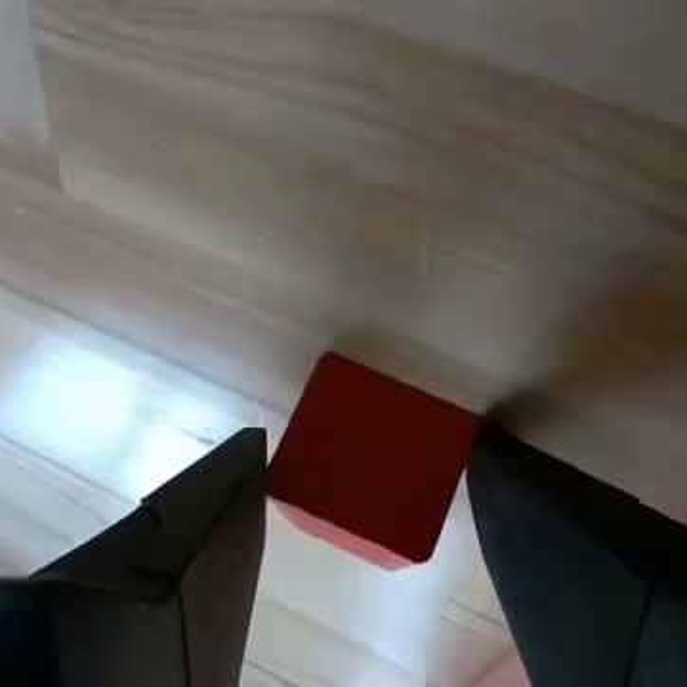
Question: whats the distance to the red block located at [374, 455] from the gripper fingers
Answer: 0.5in

